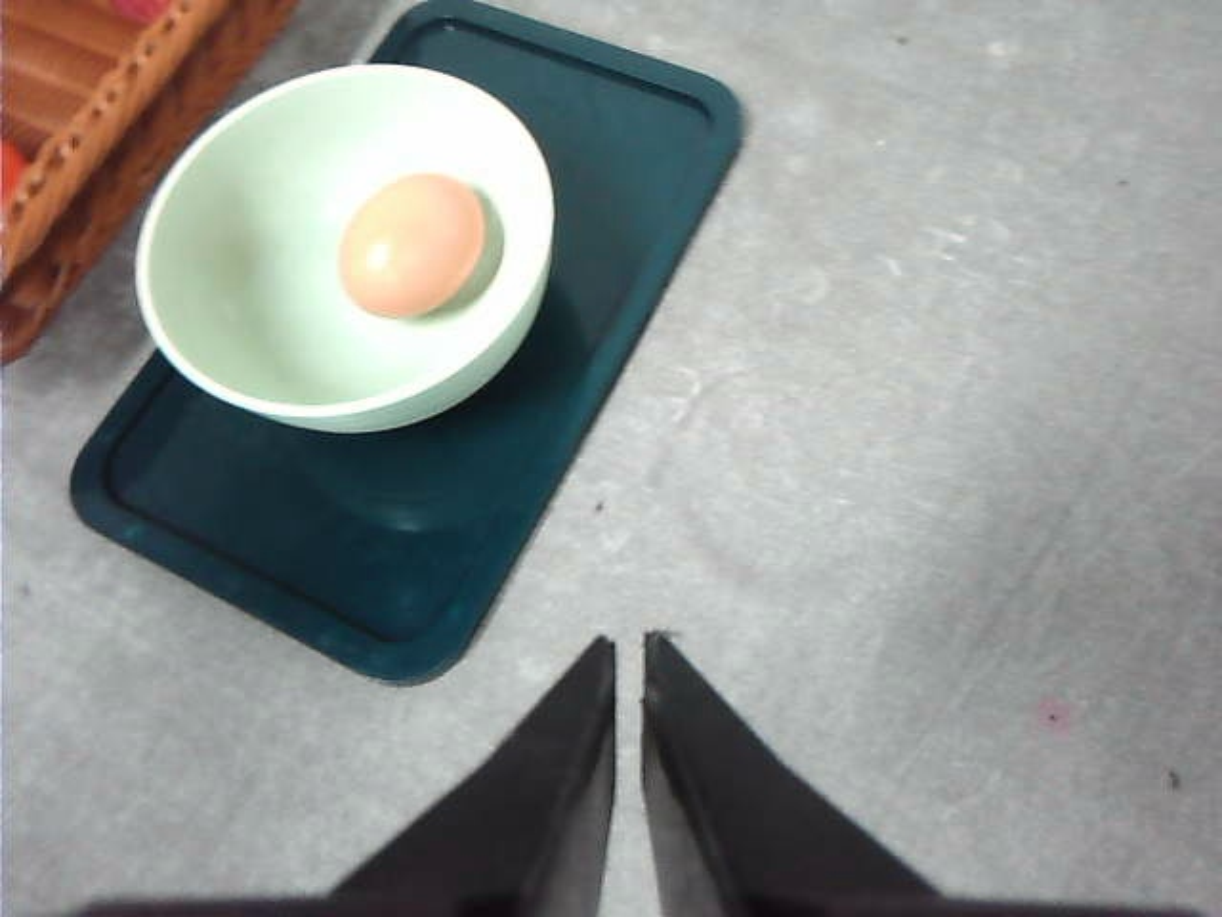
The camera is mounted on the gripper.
### Tell me which is smaller in real life, the bowl at pixel (249, 310) or the egg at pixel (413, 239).
the egg

### For the tray at pixel (371, 545) to end up horizontally centred in the image, which way sideways does it need to move?
right

### with the bowl at pixel (249, 310) as reference, is the tray at pixel (371, 545) up or down in the image
down

### vertically in the picture, does the tray at pixel (371, 545) go down or up to reach the egg?
up

### Move the egg, not the camera: which way, horizontally, gets it centred in the image?
right

